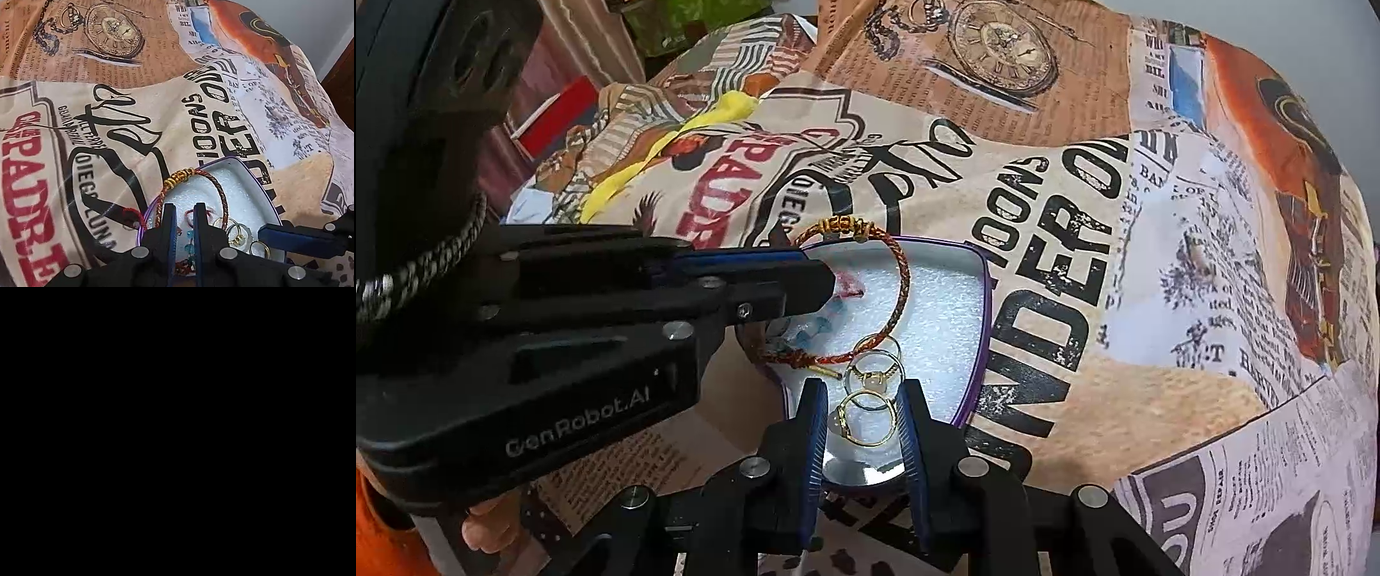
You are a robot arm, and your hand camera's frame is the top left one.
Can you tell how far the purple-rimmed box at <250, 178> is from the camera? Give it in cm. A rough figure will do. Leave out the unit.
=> 16
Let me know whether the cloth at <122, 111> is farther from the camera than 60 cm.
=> no
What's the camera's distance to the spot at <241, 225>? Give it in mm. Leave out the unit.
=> 139
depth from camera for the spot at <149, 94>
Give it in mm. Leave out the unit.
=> 303
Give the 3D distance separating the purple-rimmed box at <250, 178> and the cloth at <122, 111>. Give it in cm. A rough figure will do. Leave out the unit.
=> 17
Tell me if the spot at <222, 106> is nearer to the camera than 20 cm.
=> no
